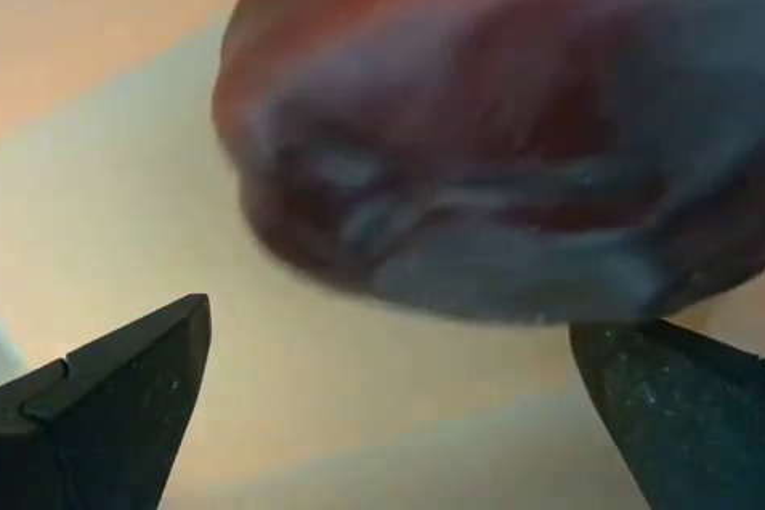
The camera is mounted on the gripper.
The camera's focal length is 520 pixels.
The straight-line distance between the gripper tips and the glossy dark red fruit at pixel column 546, row 124 is 2.2 in.
